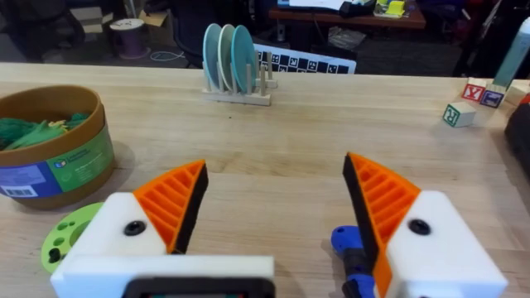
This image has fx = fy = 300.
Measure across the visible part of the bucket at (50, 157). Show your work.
Real size ≈ 15.7 cm
Opposite edges: (57, 85), (57, 207)
Apparent size = 207 - 85 = 122 px
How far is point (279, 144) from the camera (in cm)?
45.7
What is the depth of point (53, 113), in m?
0.41
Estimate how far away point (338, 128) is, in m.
0.49
